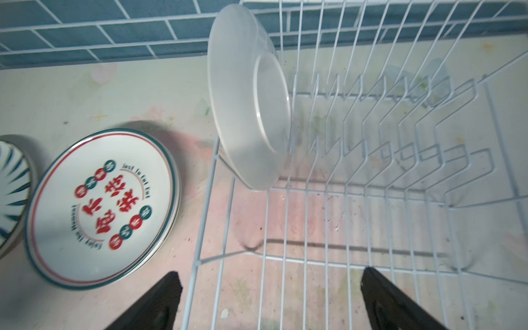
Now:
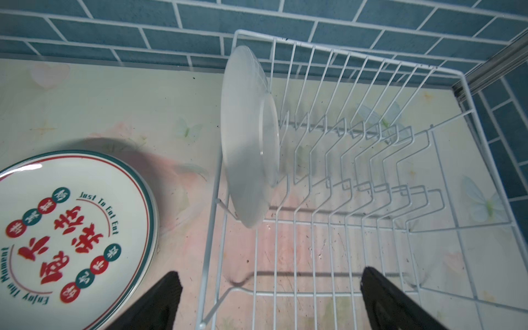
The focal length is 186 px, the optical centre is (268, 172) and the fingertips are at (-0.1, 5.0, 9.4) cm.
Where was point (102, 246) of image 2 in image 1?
[138, 207]
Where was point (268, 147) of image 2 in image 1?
[270, 111]
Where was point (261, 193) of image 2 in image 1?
[264, 159]
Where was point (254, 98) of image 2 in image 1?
[247, 56]
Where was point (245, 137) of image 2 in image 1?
[238, 98]
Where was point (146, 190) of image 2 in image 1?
[170, 161]
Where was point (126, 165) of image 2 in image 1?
[155, 140]
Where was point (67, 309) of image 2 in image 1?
[113, 254]
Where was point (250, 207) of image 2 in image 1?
[252, 173]
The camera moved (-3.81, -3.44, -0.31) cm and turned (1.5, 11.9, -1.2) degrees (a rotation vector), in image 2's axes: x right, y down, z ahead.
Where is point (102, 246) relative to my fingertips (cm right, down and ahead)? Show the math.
Match in image 1: (138, 207)
Lens distortion: small
Corrected for the turn = (138, 207) rotated by (-1.5, -11.9, 1.2) degrees = (67, 216)
Shift in x = 67 - 102 = -35 px
Pixels from centre = 67 - 268 = -201 px
Depth = (focal length · move right - pixels from centre · move ahead) / shift = (186 · (-3.81) - (-201) · (-0.31)) / (-35) = (-708.66 - 62.31) / (-35) = -770.97 / (-35) = 22.0 cm
Right of the camera ≈ -19.8 cm
Down from the camera ≈ 8.1 cm
From the fingertips = (right, down, depth) - fingertips = (-19.8, 8.1, 22.0) - (-0.1, 5.0, 9.4) = (-19.7, 3.1, 12.6) cm
Between the fingers? no
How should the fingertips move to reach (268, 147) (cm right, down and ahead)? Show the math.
Match in image 1: (270, 111)
Lens distortion: small
Corrected for the turn = (270, 111) rotated by (-1.5, -11.9, 1.2) degrees = (232, 115)
Shift in x = 232 - 268 = -36 px
Pixels from centre = 232 - 268 = -36 px
Depth = (focal length · move right - pixels from centre · move ahead) / shift = (186 · (-3.81) - (-36) · (-0.31)) / (-36) = (-708.66 - 11.16) / (-36) = -719.82 / (-36) = 20.0 cm
Right of the camera = (x - centre x) · depth / focal length = (268 - 268) · 20.0 / 186 = 0.0 cm
Down from the camera = (y - centre y) · depth / focal length = (147 - 172) · 20.0 / 186 = -2.7 cm
From the fingertips = (right, down, depth) - fingertips = (0.0, -2.7, 20.0) - (-0.1, 5.0, 9.4) = (0.1, -7.7, 10.6) cm
Between the fingers? no
